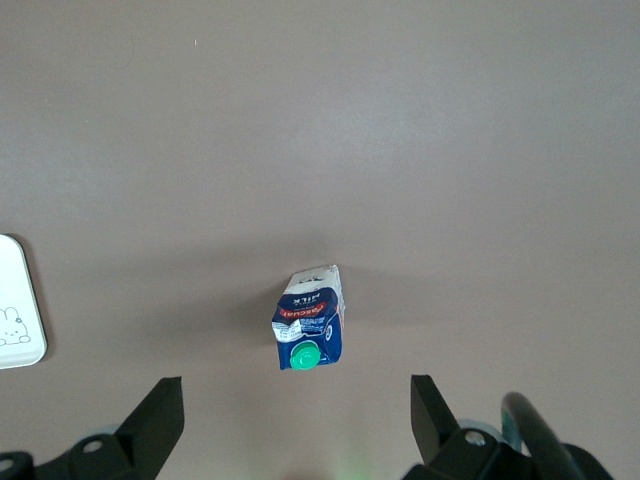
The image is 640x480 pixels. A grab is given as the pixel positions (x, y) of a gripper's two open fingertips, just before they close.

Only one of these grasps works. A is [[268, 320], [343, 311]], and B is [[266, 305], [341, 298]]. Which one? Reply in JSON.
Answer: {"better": "A", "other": "slips"}

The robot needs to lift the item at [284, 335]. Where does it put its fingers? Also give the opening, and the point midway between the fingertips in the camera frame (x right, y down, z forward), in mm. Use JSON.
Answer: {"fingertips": [[274, 338], [344, 329]], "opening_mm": 84, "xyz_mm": [-16, 109, 458]}

